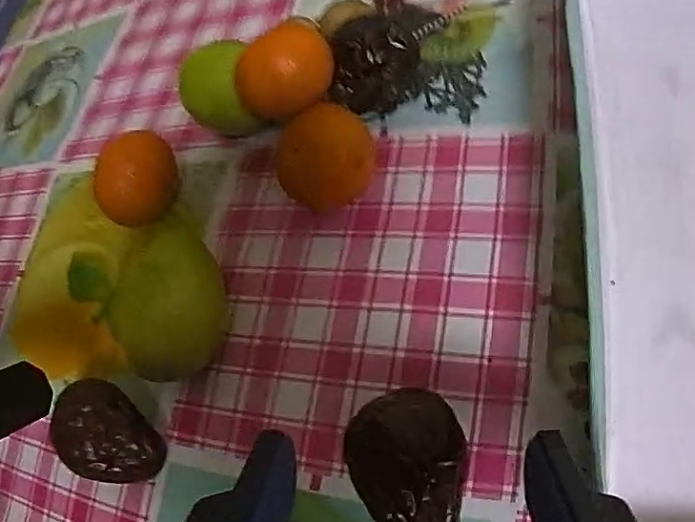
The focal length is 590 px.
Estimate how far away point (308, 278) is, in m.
0.204
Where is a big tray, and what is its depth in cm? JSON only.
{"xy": [596, 212], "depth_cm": 15.2}
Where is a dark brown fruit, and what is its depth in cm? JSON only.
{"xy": [413, 499], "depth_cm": 13.9}
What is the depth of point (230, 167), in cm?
23.6
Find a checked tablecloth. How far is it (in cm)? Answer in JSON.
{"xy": [398, 251], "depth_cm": 19.9}
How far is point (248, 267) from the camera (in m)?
0.214
